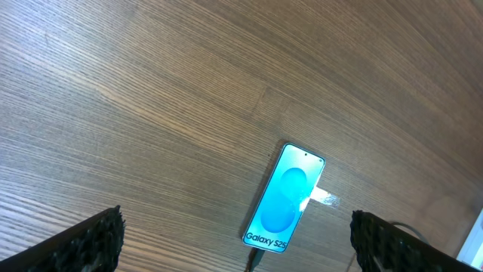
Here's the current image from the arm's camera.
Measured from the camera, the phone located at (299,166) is 32.9cm away.
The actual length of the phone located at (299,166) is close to 14.5cm.
